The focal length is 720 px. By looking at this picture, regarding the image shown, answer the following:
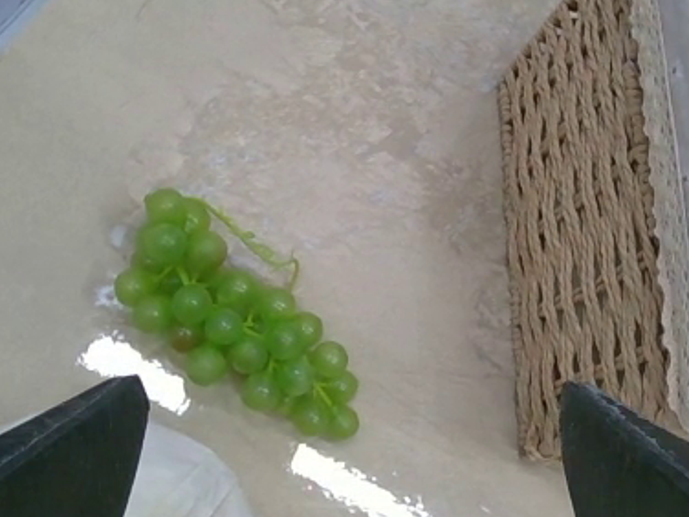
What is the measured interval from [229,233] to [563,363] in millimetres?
187

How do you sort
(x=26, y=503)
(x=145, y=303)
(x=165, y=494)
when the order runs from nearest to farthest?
1. (x=26, y=503)
2. (x=165, y=494)
3. (x=145, y=303)

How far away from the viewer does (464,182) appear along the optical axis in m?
0.43

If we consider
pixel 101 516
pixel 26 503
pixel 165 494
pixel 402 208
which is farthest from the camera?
pixel 402 208

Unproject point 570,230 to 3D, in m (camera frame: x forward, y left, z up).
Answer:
(0.355, -0.114, 0.014)

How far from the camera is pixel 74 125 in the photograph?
0.39 meters

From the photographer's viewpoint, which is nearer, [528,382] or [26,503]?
[26,503]

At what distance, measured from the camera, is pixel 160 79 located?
0.41 metres

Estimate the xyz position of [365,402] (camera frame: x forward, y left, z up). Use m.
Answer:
(0.376, -0.011, -0.076)

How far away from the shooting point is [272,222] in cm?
39.8

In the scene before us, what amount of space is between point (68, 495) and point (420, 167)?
34.3cm

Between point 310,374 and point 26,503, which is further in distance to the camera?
point 310,374

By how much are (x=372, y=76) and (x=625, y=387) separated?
0.807 feet

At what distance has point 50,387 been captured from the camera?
0.35 metres

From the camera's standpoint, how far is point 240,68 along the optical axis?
42.7 cm

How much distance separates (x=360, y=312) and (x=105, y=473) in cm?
26.9

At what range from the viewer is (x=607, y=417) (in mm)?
116

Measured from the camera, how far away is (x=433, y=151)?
1.435 feet

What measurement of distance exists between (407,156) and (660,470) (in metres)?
0.35

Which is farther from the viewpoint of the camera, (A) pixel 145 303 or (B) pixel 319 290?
(B) pixel 319 290

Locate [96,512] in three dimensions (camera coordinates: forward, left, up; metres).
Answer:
(0.125, 0.043, -0.044)

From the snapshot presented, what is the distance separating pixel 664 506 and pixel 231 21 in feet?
1.32

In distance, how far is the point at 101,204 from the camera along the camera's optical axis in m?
0.38
